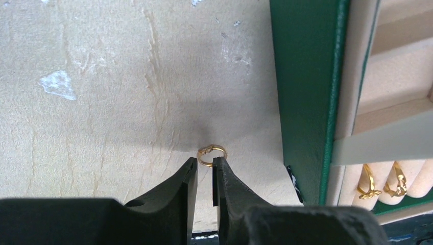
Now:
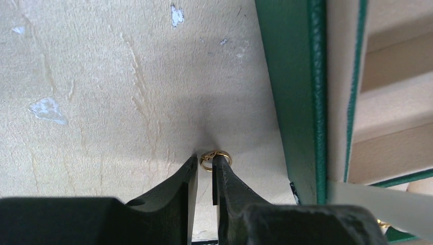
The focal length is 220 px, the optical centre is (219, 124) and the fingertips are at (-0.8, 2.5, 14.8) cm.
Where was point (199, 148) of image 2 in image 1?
[202, 131]
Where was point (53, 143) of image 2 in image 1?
[58, 120]
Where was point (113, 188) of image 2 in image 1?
[112, 172]
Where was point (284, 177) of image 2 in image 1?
[280, 163]
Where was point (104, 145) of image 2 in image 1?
[111, 125]
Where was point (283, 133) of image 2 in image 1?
[283, 118]
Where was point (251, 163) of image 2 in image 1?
[251, 147]
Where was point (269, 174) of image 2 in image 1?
[266, 160]
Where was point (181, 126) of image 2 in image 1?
[189, 107]
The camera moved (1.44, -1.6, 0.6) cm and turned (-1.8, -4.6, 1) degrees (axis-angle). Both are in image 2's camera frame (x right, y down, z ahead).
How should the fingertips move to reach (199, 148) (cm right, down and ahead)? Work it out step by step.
In image 1: (202, 131)
Lens distortion: small
With the camera's turn undone = (202, 131) rotated by (1.8, 4.6, -1) degrees = (220, 124)
Disparity in y = 124 - 148 = -24 px
Pixels from centre = 124 - 124 = 0 px
Depth = (focal length * move down - pixels from centre * move ahead) / disparity = (220 * (-1.6) - 0 * 0.6) / (-24) = (-352 - 0) / (-24) = -352 / (-24) = 14.7 cm
Right of the camera = (x - centre x) * depth / focal length = (199 - 219) * 14.7 / 220 = -1.3 cm
Down from the camera = (y - centre y) * depth / focal length = (148 - 124) * 14.7 / 220 = 1.6 cm
From the fingertips = (right, down, depth) - fingertips = (-1.3, 1.6, 14.7) - (-0.8, 2.5, 14.8) = (-0.5, -0.9, -0.1) cm
If I closed now, would that point be between the fingertips? maybe
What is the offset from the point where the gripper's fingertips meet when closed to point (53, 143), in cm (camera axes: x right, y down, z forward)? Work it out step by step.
In image 1: (58, 120)
Lens distortion: small
With the camera's turn undone = (58, 120) rotated by (1.8, 4.6, -1) degrees = (83, 116)
Disparity in x = 83 - 53 = 30 px
Pixels from centre = 83 - 219 = -136 px
Depth = (focal length * move right - pixels from centre * move ahead) / disparity = (220 * 1.44 - (-136) * 0.6) / 30 = (316.8 - (-81.6)) / 30 = 398.4 / 30 = 13.3 cm
Right of the camera ~ -10.2 cm
Down from the camera ~ 1.1 cm
From the fingertips = (right, down, depth) - fingertips = (-10.2, 1.1, 13.3) - (-0.8, 2.5, 14.8) = (-9.4, -1.4, -1.5) cm
If I closed now, would that point be between the fingertips? no
